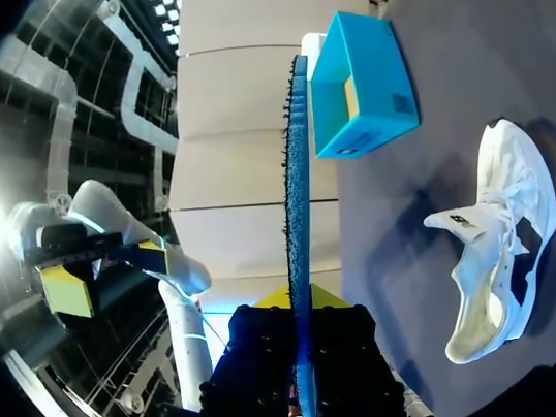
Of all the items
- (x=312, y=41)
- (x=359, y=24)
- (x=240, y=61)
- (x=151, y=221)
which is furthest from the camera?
(x=151, y=221)

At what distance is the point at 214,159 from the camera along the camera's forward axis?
172.9 centimetres

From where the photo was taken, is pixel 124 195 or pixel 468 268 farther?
pixel 124 195

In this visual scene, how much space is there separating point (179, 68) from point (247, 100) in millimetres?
766

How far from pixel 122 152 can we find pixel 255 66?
4086 mm

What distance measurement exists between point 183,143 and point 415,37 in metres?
1.891

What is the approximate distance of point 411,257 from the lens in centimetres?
40.9

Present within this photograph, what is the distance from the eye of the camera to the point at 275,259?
1.901 meters

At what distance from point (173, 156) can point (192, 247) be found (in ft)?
15.928

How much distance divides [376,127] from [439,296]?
0.364 meters

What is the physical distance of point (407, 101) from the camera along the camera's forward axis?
335mm

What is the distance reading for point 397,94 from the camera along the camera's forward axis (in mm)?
334

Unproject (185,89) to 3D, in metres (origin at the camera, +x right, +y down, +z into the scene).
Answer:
(-0.866, -1.059, 1.629)

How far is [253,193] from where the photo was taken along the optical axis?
167.0cm

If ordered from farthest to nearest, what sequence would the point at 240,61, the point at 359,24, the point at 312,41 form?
1. the point at 240,61
2. the point at 312,41
3. the point at 359,24

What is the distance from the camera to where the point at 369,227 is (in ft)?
2.068

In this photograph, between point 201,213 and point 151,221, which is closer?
point 201,213

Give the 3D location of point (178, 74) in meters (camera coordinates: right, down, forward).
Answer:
(-0.954, -1.205, 1.572)

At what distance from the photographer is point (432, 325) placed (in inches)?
12.35

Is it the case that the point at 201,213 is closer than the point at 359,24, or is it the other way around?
the point at 359,24

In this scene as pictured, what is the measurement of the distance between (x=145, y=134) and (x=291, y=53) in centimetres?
461.2

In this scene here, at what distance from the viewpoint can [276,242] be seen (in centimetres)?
180.7

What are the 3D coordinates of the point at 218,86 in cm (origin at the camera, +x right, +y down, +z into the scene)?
(-54.6, -105.6, 163.9)
